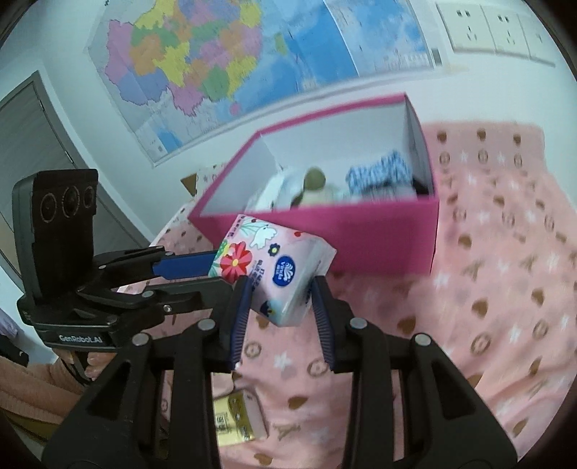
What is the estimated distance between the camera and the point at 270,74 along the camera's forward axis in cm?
34.8

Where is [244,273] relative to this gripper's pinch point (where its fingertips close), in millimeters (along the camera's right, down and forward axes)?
(-23, -8, 3)

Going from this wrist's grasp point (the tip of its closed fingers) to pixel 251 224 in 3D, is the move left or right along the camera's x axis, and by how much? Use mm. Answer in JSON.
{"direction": "left", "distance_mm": 19}

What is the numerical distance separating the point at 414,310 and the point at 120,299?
230 mm

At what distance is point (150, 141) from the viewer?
2.143ft

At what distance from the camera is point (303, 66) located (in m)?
0.31

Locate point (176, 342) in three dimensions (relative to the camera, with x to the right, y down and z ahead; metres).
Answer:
(-0.038, 0.043, 0.068)

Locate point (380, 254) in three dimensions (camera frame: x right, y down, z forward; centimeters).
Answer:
(9.4, 2.6, 19.2)

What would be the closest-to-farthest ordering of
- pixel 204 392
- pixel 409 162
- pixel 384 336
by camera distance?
pixel 204 392
pixel 384 336
pixel 409 162

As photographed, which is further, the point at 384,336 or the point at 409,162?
the point at 409,162

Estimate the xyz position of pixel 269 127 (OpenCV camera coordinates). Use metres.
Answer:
(-0.020, -0.190, 0.399)

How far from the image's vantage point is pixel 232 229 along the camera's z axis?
6.08 inches

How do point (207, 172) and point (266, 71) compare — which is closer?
point (266, 71)

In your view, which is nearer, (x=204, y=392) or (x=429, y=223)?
(x=204, y=392)

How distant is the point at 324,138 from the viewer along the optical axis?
1.236ft

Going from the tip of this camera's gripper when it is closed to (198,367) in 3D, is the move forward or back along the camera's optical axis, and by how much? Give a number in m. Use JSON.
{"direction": "back", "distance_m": 0.074}

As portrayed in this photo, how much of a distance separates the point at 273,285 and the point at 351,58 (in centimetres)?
36.1

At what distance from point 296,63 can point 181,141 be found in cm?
42.8

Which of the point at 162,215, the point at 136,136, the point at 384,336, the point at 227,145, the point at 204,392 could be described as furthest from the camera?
the point at 162,215

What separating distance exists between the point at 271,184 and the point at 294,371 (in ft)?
0.73

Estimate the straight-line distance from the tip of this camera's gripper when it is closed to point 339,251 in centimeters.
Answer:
10.3

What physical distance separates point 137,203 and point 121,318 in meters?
1.31

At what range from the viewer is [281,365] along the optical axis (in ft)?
0.63

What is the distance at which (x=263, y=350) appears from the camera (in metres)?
0.21

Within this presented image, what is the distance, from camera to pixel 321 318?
0.09 metres

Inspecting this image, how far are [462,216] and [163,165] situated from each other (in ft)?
2.81

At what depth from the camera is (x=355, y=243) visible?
0.19 metres
